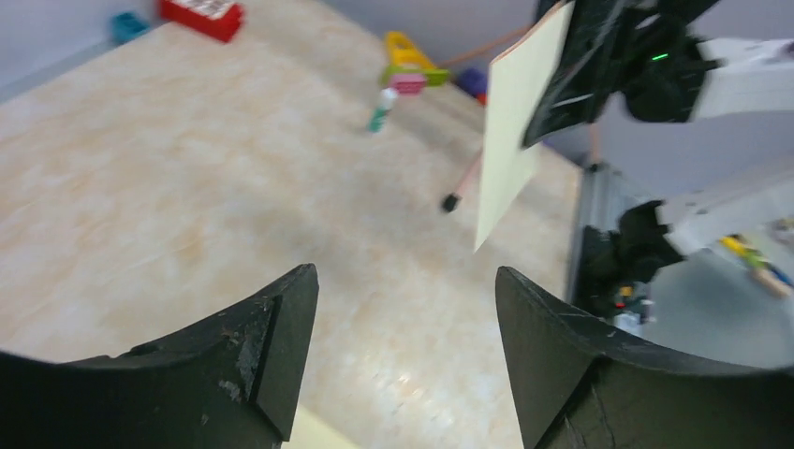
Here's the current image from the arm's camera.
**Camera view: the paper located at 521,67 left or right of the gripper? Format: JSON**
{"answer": "right"}

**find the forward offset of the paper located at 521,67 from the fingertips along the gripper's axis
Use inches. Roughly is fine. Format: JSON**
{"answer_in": 5}

